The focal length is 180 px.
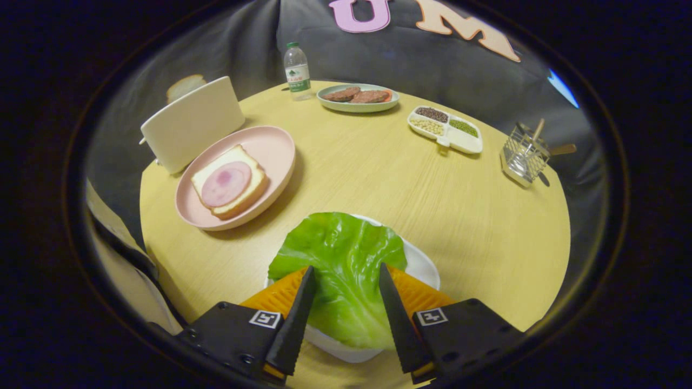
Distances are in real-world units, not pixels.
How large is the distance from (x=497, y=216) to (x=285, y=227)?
288 mm

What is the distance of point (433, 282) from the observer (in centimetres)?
12.9

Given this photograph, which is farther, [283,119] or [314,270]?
[283,119]

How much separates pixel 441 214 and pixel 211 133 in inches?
17.71

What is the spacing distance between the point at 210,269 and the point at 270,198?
139 millimetres

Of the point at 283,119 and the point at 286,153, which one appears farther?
the point at 283,119

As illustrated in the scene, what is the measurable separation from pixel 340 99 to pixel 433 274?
44.1 cm

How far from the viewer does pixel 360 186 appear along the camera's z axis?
0.225m

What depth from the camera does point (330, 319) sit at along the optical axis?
113mm

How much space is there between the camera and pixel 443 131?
287 mm

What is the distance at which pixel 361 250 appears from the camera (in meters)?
0.146

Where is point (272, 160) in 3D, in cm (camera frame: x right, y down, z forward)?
(-11.6, -7.0, 24.1)

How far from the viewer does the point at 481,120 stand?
1.371 feet

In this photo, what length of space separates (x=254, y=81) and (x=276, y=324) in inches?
41.29

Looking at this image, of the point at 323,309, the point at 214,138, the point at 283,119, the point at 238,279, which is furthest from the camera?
the point at 283,119

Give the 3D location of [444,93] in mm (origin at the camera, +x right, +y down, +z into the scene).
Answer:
(320, -425, 432)

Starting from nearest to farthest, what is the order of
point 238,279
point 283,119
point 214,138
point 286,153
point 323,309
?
point 323,309 → point 238,279 → point 286,153 → point 214,138 → point 283,119

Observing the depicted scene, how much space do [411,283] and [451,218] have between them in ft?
0.411

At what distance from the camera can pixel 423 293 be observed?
0.092 meters

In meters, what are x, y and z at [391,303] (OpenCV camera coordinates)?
(0.026, 0.075, 0.093)

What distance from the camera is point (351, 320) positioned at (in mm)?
110

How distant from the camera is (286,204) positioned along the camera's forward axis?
0.212 meters

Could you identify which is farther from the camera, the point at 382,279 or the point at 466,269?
the point at 466,269
